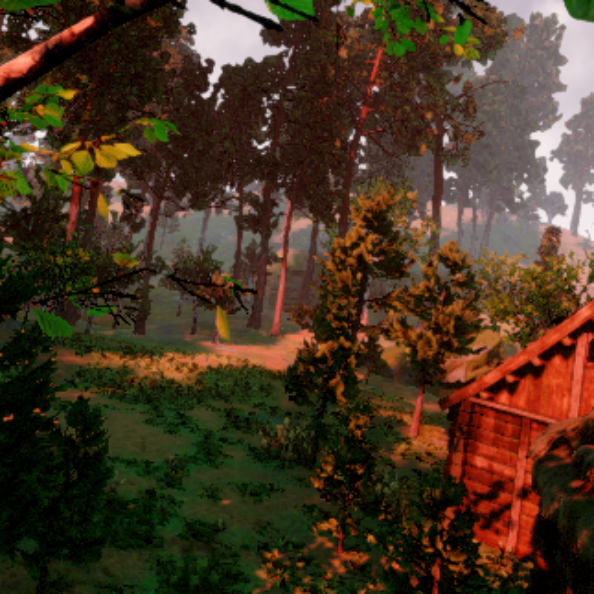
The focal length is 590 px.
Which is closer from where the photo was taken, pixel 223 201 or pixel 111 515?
pixel 111 515

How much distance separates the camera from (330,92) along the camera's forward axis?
51876 millimetres

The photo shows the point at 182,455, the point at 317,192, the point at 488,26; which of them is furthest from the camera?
the point at 488,26

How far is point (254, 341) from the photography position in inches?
1938

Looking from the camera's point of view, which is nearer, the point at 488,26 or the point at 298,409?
the point at 298,409

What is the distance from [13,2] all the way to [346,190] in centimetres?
5176

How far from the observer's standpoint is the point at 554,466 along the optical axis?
448 inches

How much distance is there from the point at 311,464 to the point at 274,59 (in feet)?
138

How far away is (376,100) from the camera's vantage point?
5849 centimetres

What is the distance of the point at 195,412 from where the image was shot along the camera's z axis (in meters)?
26.1

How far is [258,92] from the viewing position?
51457 mm

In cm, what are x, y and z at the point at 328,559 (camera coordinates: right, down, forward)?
(76, 623, 1553)

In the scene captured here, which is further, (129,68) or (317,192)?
(317,192)

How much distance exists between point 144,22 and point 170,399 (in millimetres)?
23320

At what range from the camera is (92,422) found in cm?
1128

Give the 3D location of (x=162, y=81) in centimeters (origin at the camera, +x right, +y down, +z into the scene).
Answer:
(-1081, -1742, 4519)

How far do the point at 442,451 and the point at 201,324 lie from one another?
1264 inches

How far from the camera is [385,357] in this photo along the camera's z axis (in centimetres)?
4669

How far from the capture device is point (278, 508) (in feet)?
59.9

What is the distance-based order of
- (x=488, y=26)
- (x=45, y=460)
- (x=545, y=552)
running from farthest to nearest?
(x=488, y=26)
(x=545, y=552)
(x=45, y=460)

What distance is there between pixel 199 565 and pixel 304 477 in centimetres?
814

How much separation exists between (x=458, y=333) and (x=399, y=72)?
118ft

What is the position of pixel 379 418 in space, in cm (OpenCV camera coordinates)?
(391, 547, 2906)
